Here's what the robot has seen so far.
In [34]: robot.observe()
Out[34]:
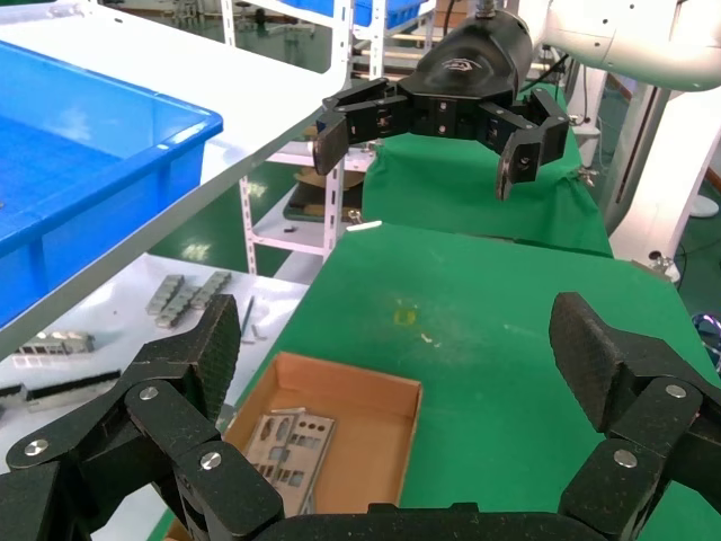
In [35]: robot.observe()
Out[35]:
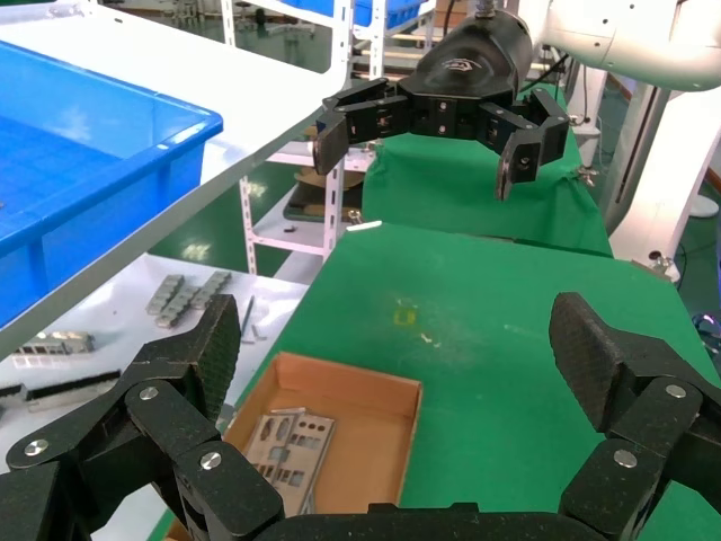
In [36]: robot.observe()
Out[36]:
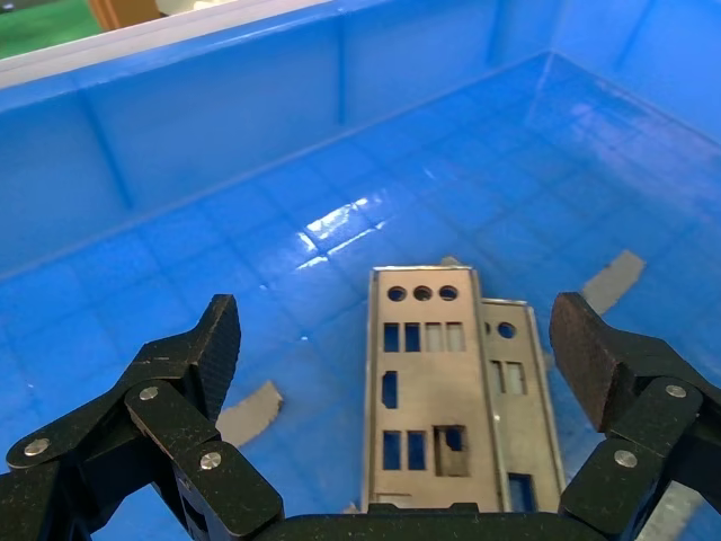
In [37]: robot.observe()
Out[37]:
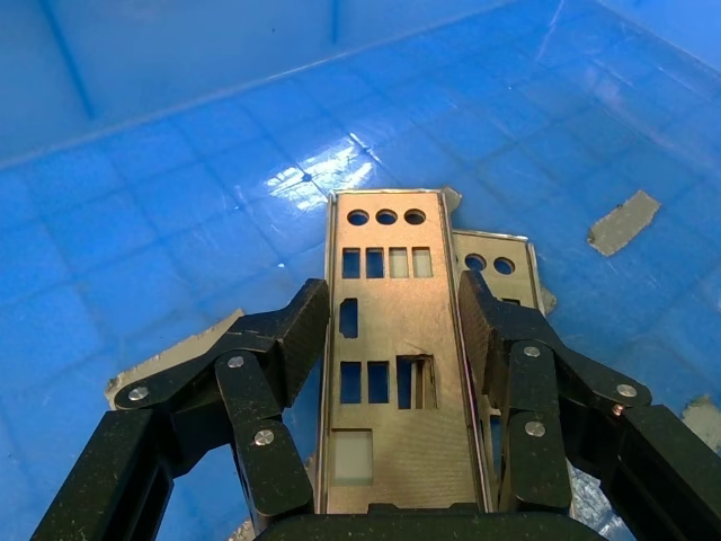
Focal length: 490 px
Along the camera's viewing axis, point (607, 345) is 187 millimeters out.
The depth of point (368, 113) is 281 millimeters.
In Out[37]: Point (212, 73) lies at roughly 276 millimeters from the camera.
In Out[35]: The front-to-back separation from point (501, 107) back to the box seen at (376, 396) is 271 millimeters.
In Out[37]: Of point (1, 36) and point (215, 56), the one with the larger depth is point (215, 56).
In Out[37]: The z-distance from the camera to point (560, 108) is 281 millimeters.
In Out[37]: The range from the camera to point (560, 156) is 256 millimeters.
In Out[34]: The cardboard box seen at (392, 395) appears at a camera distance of 568 millimeters.
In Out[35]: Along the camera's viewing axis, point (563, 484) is 517 millimeters out.
